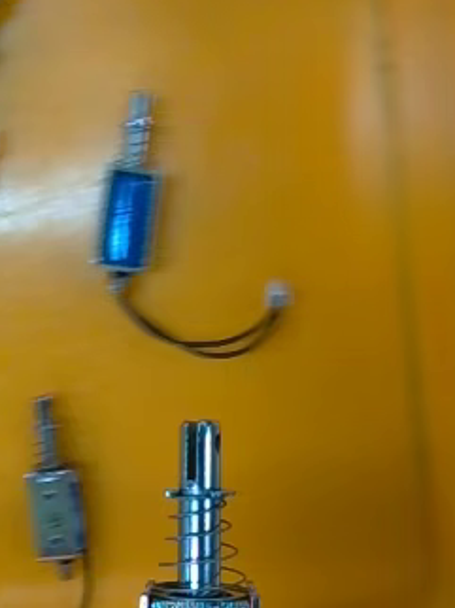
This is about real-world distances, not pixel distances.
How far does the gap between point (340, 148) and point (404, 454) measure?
9.9cm

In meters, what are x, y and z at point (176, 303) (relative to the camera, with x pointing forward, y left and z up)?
(0.236, 0.016, 0.000)

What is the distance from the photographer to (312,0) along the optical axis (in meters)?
0.228

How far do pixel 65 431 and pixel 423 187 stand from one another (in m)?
0.135

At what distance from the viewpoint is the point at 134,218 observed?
0.219 meters

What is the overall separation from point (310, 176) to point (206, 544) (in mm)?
155

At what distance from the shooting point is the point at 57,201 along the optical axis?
234 millimetres

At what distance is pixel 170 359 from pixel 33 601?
99 mm

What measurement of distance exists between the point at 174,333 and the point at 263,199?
50 mm

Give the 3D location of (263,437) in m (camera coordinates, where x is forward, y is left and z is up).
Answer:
(0.241, -0.012, -0.044)

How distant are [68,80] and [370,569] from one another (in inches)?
7.30

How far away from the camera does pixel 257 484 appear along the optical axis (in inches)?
9.55

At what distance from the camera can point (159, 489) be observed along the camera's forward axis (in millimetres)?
243

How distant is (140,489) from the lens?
243 millimetres

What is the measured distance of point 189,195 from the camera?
0.766ft

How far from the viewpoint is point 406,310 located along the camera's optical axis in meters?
0.236

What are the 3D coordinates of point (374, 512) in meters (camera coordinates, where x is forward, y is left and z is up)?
(0.243, -0.049, -0.070)

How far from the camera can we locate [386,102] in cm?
23.1
